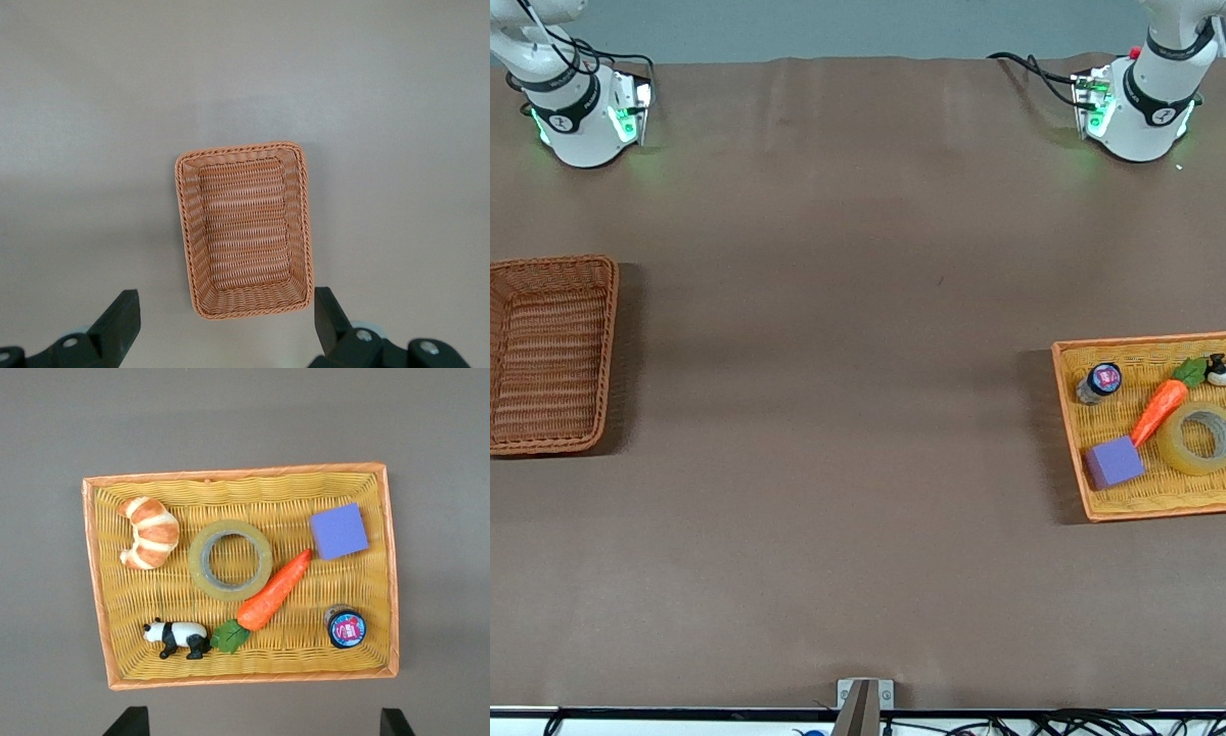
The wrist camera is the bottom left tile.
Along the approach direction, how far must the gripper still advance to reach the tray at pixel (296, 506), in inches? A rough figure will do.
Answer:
Approx. 16 in.
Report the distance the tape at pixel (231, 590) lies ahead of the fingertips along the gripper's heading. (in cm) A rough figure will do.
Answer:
37 cm.
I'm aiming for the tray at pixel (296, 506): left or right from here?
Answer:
The tray at pixel (296, 506)? right.
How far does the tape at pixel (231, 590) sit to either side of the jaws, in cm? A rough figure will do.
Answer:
Maybe 7 cm to the left.
